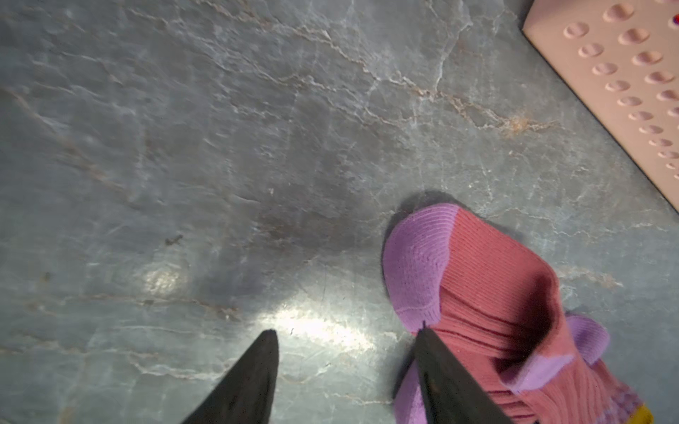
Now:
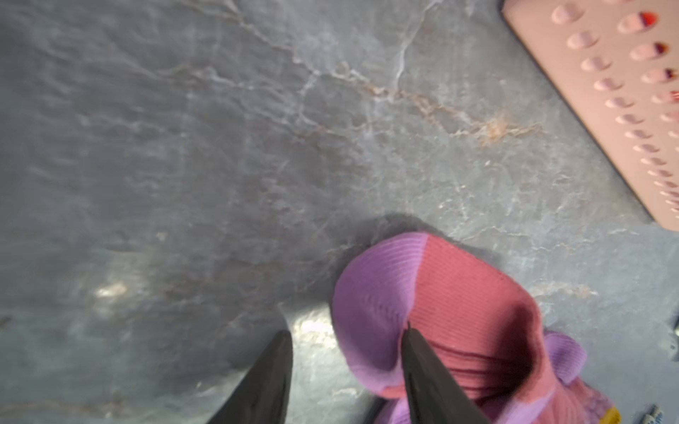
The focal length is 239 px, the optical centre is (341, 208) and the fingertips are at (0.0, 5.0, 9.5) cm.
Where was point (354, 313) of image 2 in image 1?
[399, 266]
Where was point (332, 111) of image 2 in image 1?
[388, 107]
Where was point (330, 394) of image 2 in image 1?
[376, 335]
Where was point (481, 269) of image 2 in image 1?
[504, 242]
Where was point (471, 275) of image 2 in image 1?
[496, 247]
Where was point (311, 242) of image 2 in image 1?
[368, 206]
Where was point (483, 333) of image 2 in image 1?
[506, 300]
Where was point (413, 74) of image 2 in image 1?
[449, 79]
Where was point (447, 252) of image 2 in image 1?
[474, 224]
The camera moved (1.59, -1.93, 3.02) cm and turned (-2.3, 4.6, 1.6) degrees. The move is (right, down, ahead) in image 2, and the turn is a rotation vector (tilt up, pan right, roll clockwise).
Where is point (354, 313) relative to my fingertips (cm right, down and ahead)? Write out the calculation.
Same point in image 1: (399, 266)
Lens distortion: small
Without the rotation = (399, 266) rotated by (2.3, -4.6, -1.6) degrees = (380, 254)
Shift in y = 254 - 313 = -59 px
Pixels from centre = 254 - 208 = 46 px
Depth = (focal length * move down - pixels from centre * move ahead) / shift = (239 * (-1.93) - 46 * 3.02) / (-59) = (-461.27 - 138.92) / (-59) = -600.19 / (-59) = 10.2 cm
Right of the camera ≈ 0.6 cm
Down from the camera ≈ 4.2 cm
Offset = (right, down, depth) - fingertips = (0.6, 4.2, 10.2) - (0.0, 5.0, 9.5) = (0.6, -0.8, 0.7) cm
Would the fingertips close on that exact spot? maybe
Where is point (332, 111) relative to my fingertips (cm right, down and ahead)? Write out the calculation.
Same point in image 1: (388, 107)
Lens distortion: small
Without the rotation = (388, 107) rotated by (2.3, -4.6, -1.6) degrees = (366, 96)
Shift in x = 366 - 332 = 34 px
Pixels from centre = 366 - 341 = 25 px
Depth = (focal length * move right - pixels from centre * move ahead) / shift = (239 * 1.59 - 25 * 3.02) / 34 = (380.01 - 75.5) / 34 = 304.51 / 34 = 9.0 cm
Right of the camera ≈ -0.3 cm
Down from the camera ≈ -3.4 cm
Offset = (right, down, depth) - fingertips = (-0.3, -3.4, 9.0) - (0.0, 5.0, 9.5) = (-0.3, -8.4, -0.5) cm
Would the fingertips close on that exact spot? no
